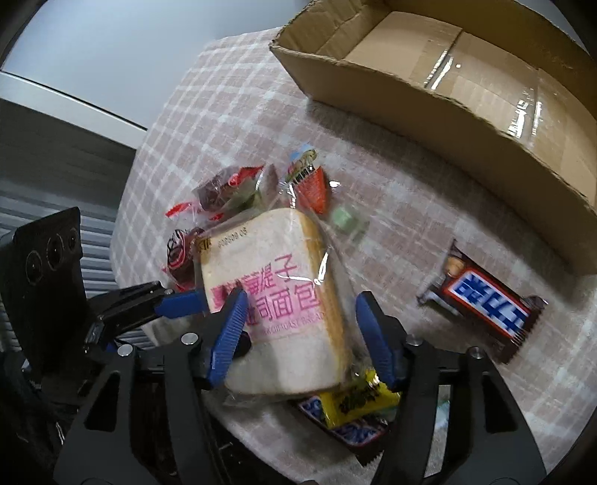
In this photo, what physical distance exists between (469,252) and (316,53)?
0.584 feet

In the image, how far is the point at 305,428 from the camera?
12.5 cm

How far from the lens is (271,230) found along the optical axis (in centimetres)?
12.0

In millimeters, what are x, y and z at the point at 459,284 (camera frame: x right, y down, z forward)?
(76, 23, 89)

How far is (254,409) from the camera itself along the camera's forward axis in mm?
145

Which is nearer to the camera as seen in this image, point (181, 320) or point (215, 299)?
point (215, 299)

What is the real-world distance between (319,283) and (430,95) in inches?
3.77

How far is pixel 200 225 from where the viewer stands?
0.537 ft

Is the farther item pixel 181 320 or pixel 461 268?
pixel 181 320

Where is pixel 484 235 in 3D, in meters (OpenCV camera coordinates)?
(0.106, 0.000, 0.101)

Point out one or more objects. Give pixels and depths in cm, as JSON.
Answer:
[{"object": "yellow packet", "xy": [358, 403], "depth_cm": 9.5}, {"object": "chocolate bar", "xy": [485, 302], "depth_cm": 8.0}, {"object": "open cardboard box", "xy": [410, 112], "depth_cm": 9.3}, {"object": "orange-green packet", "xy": [310, 183], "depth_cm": 13.7}]

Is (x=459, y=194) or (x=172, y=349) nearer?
(x=172, y=349)

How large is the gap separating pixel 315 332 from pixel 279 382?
33mm

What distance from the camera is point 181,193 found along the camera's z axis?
223 mm

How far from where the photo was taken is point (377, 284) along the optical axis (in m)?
0.126

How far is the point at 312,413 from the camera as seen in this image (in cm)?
11.4

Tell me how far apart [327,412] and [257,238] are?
10.8cm

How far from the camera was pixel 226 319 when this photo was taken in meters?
0.086
